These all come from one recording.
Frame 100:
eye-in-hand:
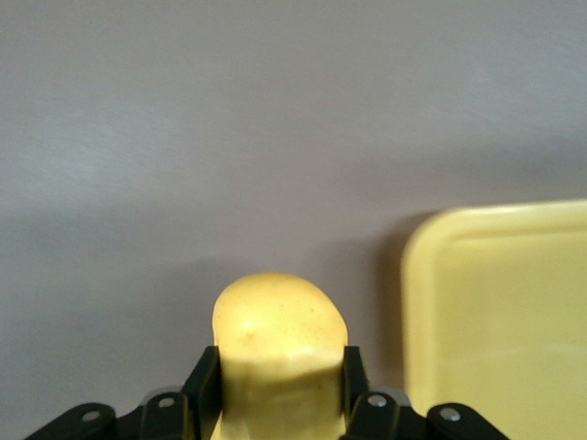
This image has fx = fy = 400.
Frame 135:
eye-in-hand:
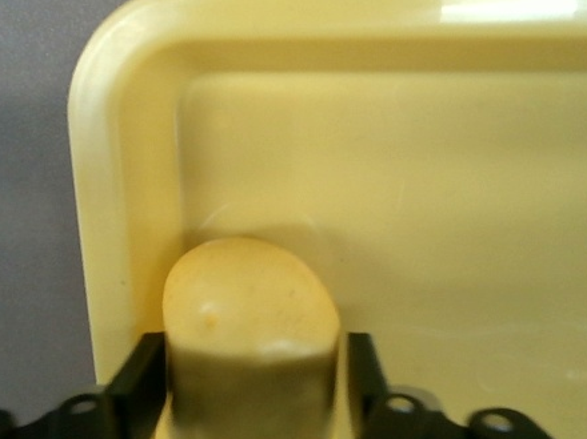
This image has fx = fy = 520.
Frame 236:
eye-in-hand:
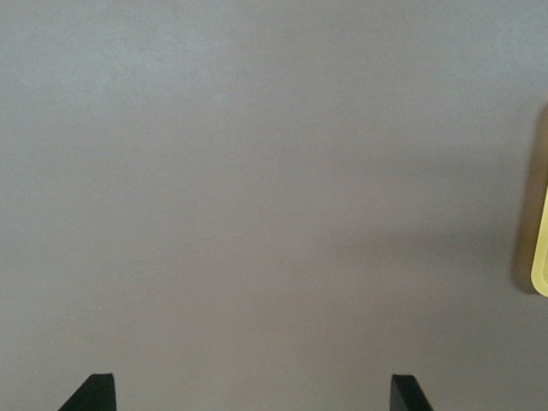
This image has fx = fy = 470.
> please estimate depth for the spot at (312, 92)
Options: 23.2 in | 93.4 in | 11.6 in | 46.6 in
23.2 in
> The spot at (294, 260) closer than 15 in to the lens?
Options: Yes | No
No
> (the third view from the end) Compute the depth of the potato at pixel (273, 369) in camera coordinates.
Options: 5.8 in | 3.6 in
5.8 in
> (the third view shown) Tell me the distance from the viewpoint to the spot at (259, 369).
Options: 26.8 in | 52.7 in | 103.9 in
26.8 in
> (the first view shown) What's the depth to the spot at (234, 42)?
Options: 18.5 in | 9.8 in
9.8 in
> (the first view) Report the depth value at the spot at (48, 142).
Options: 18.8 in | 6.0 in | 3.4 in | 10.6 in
10.6 in
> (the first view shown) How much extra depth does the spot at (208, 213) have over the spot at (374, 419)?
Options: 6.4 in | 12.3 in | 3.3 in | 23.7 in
6.4 in
